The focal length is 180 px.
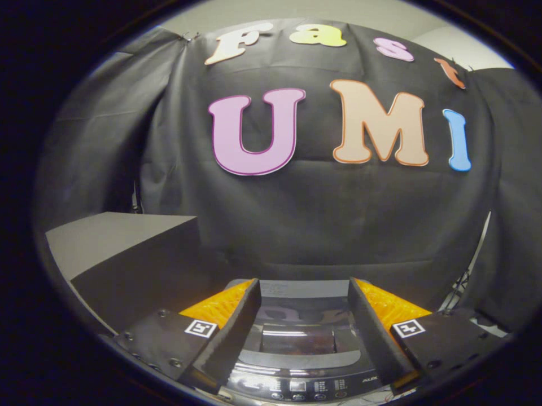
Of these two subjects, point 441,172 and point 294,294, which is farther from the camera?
point 441,172

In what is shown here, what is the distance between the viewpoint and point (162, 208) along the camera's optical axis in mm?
596

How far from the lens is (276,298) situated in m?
0.36

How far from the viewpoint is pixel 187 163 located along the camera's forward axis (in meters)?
0.58

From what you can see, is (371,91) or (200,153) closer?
(371,91)

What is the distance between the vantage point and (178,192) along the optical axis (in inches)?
23.83

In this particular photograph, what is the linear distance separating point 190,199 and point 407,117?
0.76 metres

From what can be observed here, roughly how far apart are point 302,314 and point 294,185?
1.237 ft

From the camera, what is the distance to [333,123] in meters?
0.43

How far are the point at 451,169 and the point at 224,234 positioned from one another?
824 mm

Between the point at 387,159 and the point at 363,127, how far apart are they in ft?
0.41

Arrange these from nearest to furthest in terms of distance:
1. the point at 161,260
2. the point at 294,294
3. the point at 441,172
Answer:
the point at 161,260
the point at 294,294
the point at 441,172

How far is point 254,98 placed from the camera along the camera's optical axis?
1.574 feet

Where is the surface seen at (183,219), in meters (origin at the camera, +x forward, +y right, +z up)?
(0.340, -0.177, -0.034)

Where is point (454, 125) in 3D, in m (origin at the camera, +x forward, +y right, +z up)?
(0.346, 0.616, 0.342)

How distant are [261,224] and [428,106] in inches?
28.47

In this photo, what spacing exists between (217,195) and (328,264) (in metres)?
0.44

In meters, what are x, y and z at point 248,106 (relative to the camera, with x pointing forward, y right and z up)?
(0.494, -0.086, 0.334)

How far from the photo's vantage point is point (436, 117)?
361 millimetres

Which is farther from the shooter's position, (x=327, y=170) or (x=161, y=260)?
(x=327, y=170)

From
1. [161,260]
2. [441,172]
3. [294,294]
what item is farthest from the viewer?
[441,172]

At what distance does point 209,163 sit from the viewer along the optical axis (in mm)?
572

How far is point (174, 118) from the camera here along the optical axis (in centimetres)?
52.8
